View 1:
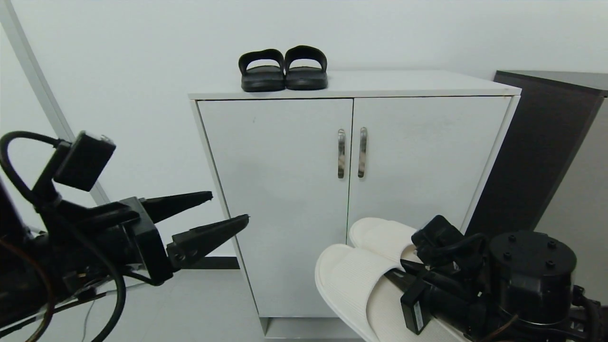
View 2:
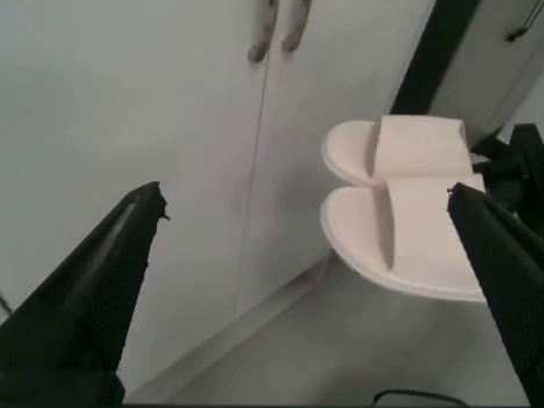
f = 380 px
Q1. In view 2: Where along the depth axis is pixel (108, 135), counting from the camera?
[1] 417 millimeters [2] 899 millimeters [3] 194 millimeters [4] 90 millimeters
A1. 3

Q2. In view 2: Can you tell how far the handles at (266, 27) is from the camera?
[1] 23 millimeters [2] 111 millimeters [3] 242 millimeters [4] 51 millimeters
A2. 3

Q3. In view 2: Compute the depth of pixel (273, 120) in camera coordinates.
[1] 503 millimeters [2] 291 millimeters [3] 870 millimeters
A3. 2

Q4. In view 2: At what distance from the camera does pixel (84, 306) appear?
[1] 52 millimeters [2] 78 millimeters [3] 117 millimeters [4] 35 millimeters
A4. 2

